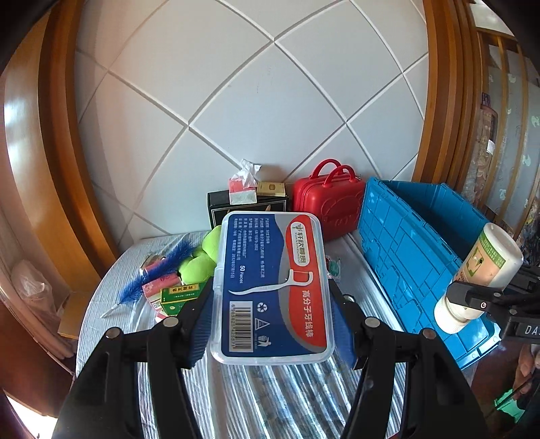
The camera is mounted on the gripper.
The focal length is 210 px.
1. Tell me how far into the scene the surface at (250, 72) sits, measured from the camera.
54.7 cm
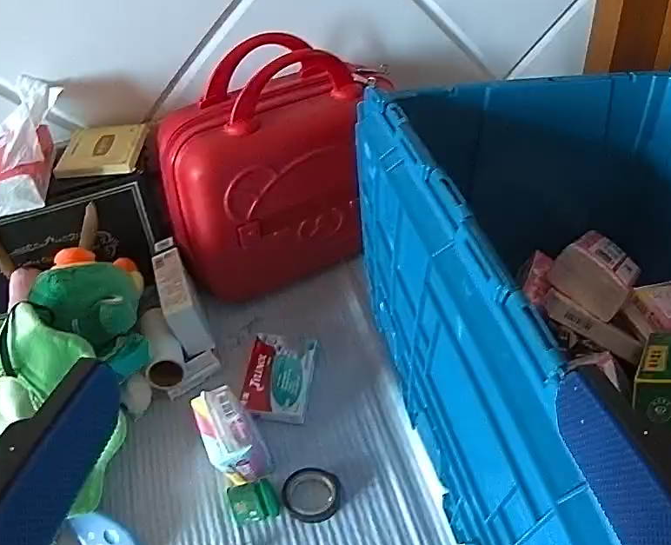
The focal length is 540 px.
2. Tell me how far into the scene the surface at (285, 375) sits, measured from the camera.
58.7 cm
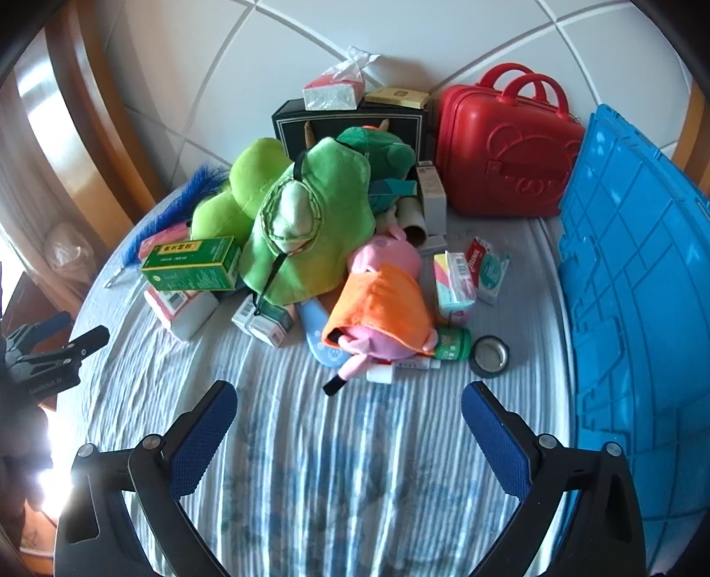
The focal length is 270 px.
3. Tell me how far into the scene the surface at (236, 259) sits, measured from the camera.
35.1 cm
